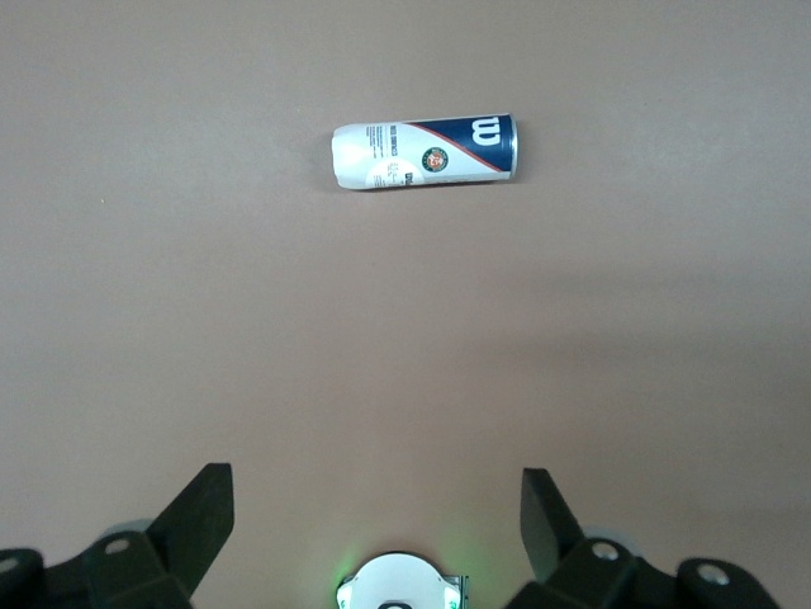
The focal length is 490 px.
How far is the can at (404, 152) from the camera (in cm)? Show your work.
True size ~ 20.9 cm
Endpoints: (334, 157), (517, 146)
Apparent size = sqrt((517 - 334)**2 + (157 - 146)**2) = 183 px
Depth = focal length * true size / apparent size = 490 * 20.9 / 183 = 56.0 cm
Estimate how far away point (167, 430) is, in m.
0.711
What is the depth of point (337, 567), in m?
0.753
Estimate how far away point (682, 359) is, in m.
0.674
